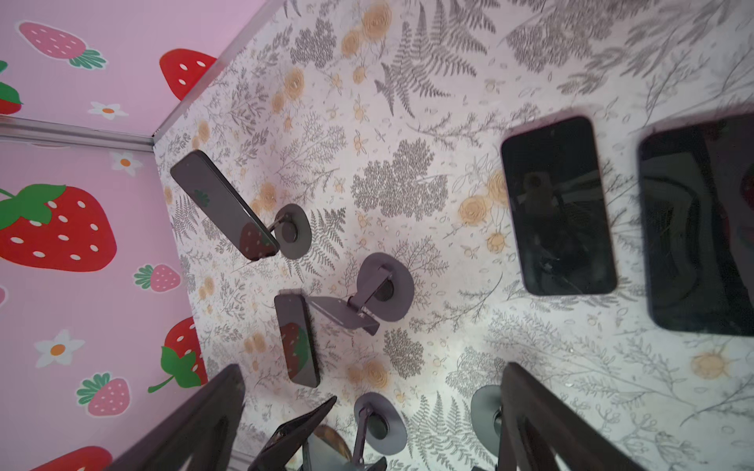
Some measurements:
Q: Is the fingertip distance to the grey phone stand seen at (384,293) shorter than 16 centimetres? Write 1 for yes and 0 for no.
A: 0
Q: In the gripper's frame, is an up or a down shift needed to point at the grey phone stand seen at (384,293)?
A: down
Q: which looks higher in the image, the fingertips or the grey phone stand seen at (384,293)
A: the grey phone stand seen at (384,293)
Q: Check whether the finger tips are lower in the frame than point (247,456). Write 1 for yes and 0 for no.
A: 0
